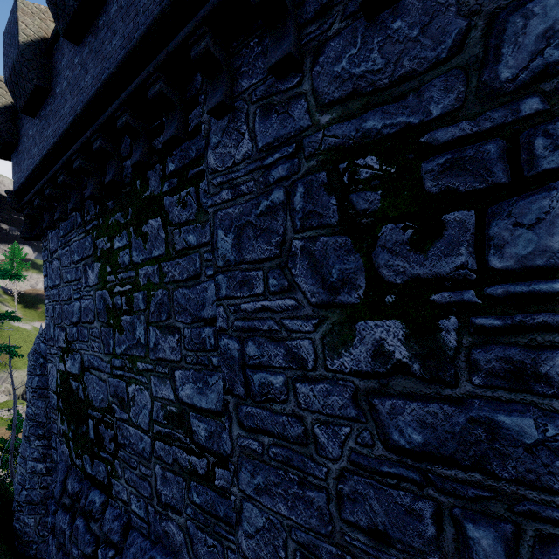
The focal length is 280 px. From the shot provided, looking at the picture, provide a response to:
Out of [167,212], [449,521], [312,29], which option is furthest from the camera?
[167,212]

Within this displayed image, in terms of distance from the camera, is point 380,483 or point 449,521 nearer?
point 449,521

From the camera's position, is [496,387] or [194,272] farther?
[194,272]

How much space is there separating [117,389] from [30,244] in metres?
101

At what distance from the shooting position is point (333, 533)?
280 centimetres

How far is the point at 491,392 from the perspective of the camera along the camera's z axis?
2.02 meters

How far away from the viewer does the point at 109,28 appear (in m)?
4.45

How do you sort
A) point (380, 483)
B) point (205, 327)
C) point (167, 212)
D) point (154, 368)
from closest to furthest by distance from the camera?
point (380, 483) → point (205, 327) → point (167, 212) → point (154, 368)

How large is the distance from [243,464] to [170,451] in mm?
1672

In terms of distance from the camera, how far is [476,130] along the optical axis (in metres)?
2.05

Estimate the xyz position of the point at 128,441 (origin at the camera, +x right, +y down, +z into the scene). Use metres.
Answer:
(-2.89, 3.10, 5.36)

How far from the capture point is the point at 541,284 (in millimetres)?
1854

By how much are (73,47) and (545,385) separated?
8449mm

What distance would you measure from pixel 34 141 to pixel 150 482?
27.3ft

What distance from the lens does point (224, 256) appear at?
3682 millimetres

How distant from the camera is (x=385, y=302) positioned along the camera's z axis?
2.46m

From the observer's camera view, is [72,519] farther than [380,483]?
Yes

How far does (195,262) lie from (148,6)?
11.4 ft

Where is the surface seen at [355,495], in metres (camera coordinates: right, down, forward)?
(0.72, 2.05, 2.65)

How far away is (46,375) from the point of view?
28.8 ft

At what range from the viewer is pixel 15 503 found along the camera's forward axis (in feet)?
28.1

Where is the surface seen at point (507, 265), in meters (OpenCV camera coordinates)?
(1.59, -0.09, 1.96)

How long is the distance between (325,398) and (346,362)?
47cm
